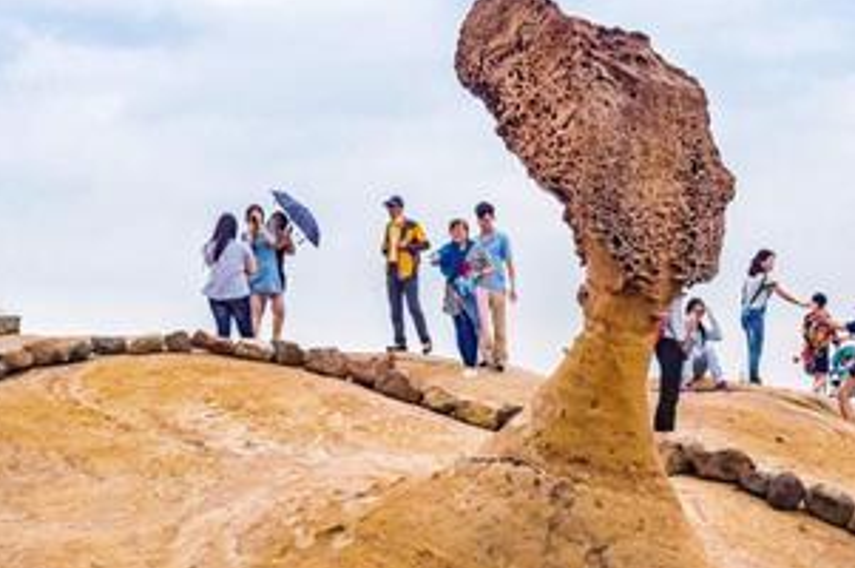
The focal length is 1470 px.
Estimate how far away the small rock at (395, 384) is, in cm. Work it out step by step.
Opposite edges: (376, 379), (422, 395)
Actual size ≈ 32.9 cm
Size in pixels = √((422 - 376)² + (395 - 379)²) = 49 px
Depth = focal length × actual size / size in pixels = 1470 × 32.9 / 49 = 987.0 cm
